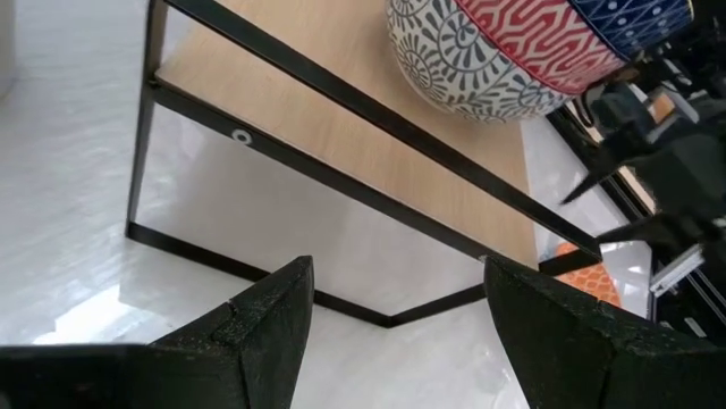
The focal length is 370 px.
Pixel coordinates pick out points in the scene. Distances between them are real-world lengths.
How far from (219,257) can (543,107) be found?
0.720 ft

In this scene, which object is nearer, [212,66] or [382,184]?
[212,66]

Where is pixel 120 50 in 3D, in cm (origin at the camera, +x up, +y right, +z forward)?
(12.2, -19.0, 28.1)

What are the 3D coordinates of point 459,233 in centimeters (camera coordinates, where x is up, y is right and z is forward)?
(-1.2, 4.5, 17.6)

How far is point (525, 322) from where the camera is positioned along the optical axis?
83 mm

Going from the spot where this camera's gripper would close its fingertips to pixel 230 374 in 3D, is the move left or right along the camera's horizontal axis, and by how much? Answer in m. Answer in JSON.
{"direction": "left", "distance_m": 0.030}

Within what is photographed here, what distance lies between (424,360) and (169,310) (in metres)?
0.207

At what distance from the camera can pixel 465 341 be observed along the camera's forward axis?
351 mm

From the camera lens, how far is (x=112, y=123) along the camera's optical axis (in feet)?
0.843

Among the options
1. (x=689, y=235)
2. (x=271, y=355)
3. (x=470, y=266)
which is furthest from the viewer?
(x=689, y=235)

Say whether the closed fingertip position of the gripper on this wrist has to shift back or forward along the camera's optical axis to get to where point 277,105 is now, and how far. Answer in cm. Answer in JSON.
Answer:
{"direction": "forward", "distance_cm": 3.5}

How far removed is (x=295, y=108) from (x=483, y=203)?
0.348ft

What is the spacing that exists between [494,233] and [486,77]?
0.251 feet

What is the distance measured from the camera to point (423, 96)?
0.607 feet

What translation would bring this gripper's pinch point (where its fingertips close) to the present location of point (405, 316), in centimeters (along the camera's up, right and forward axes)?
(-6.7, 2.1, 18.4)

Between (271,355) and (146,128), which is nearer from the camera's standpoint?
(271,355)

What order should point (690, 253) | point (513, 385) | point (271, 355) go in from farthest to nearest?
point (690, 253), point (513, 385), point (271, 355)

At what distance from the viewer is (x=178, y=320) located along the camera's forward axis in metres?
0.231

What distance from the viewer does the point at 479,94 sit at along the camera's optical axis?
160 mm

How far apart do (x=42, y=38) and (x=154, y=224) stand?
16.0cm

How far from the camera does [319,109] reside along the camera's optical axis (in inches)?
6.14

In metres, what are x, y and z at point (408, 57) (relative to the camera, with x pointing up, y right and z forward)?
(0.068, 0.019, 0.165)

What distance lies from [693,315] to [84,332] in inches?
39.88

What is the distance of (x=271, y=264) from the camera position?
0.258 metres

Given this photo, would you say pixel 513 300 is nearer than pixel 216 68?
Yes

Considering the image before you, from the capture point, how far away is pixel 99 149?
0.246 metres

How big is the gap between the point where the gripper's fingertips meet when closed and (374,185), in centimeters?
5.5
